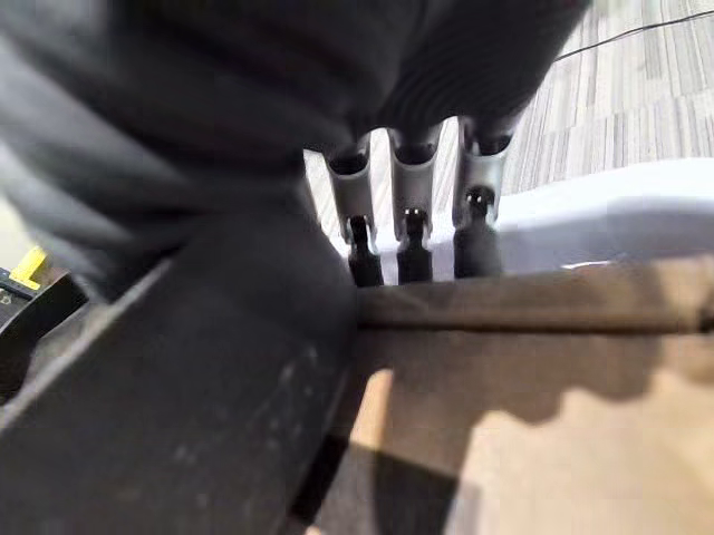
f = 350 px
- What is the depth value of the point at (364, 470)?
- 6.3 cm
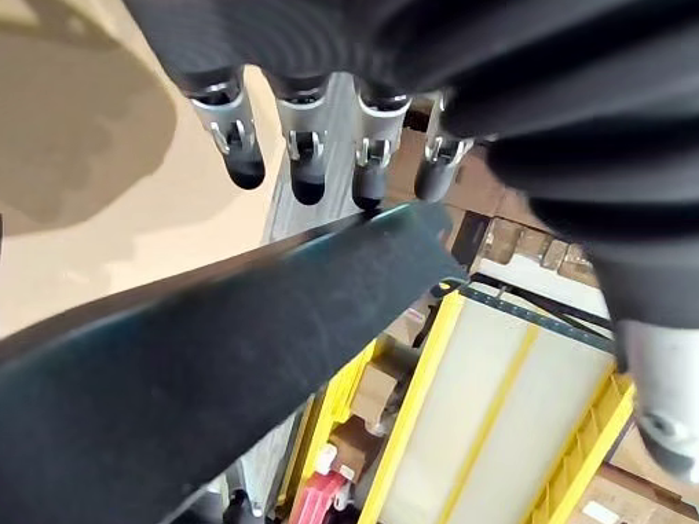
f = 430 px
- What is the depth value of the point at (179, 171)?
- 37.0 cm
